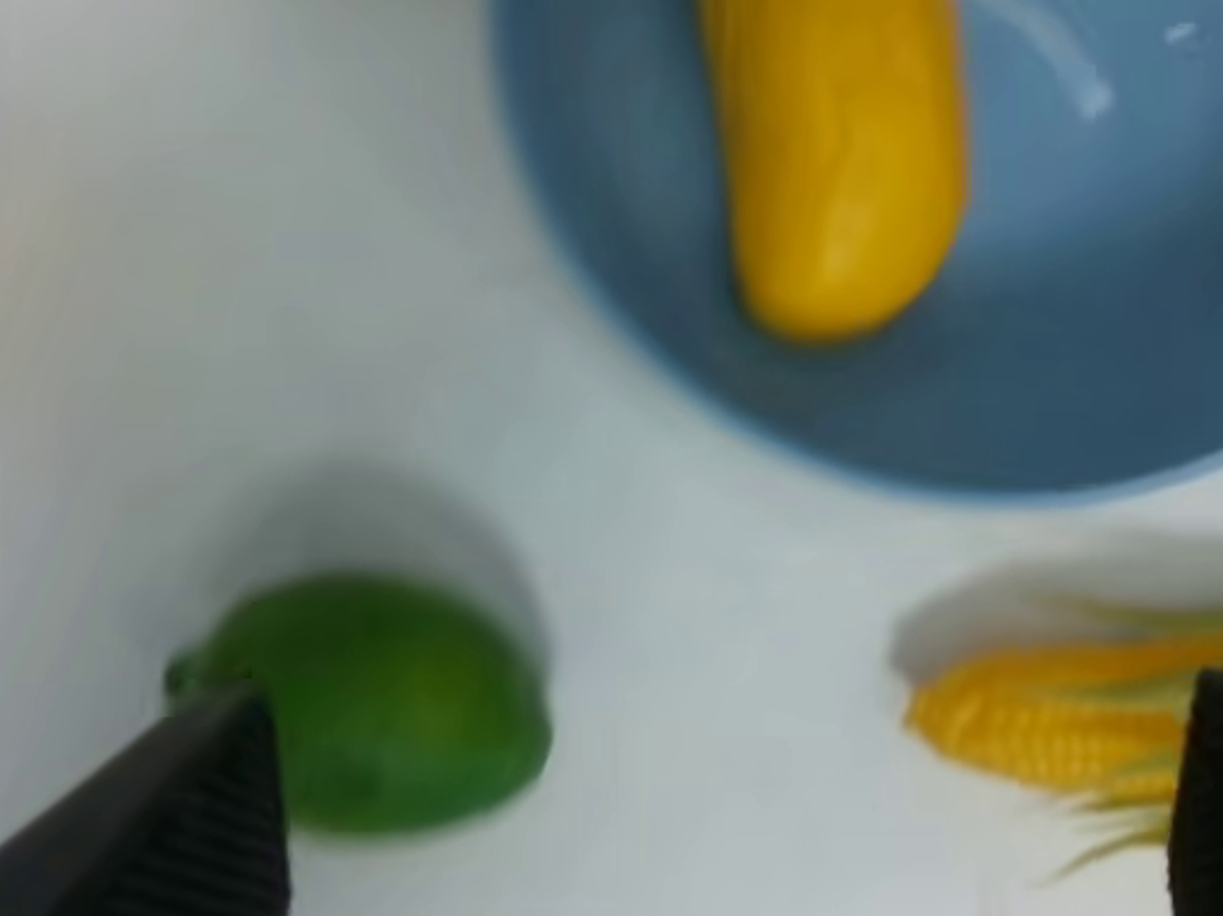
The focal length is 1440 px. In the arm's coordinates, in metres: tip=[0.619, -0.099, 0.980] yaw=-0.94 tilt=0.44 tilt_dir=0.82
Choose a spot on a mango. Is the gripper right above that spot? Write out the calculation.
Mango: at (830, 75)
Going straight down, the gripper lands at: (807, 586)
Offset right in the image ≈ 0.006 m
Offset up in the image ≈ 0.105 m
Image right, in the arm's axes = (cos(yaw), sin(yaw)) = (cos(-0.94), sin(-0.94)) = (0.590, -0.808)
Image up, in the arm's axes = (-sin(yaw), cos(yaw)) = (0.808, 0.590)
Move = offset right × image right + offset up × image up = 0.006 × (0.590, -0.808) + 0.105 × (0.808, 0.590) = (0.088, 0.057) m
Goal = tip + move = (0.619, -0.099) + (0.088, 0.057) = (0.707, -0.042) m
Distance to move = √(0.088² + 0.057²) = 0.105 m
Lined up (within 0.02 m)? 0.105 ≥ 0.02, so no
